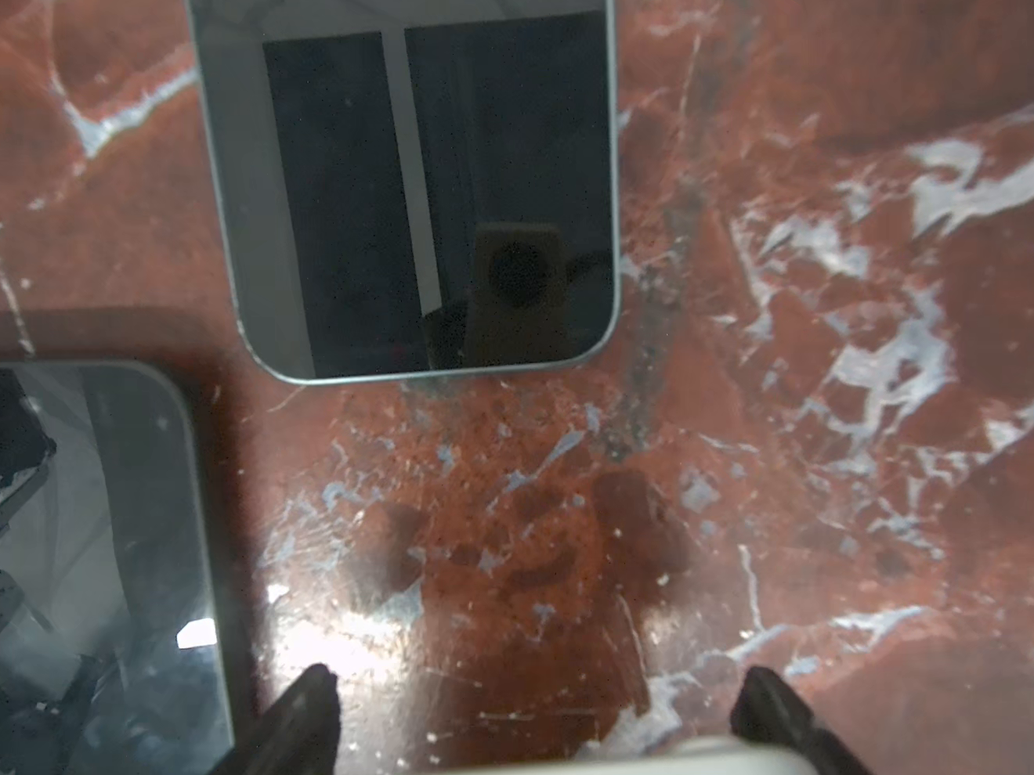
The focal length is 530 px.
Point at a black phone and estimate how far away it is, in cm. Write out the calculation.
Location: (406, 46)
Edge pixels: (211, 149), (614, 136)
Size in pixels = √((614 − 211)² + (149 − 136)²) = 403 px
True size ≈ 7.1 cm
Distance = focal length × true size ÷ size in pixels = 530 × 7.1 ÷ 403 = 9.3 cm
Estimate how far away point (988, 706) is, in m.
0.127
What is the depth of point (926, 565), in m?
0.120
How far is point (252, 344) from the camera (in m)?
0.099
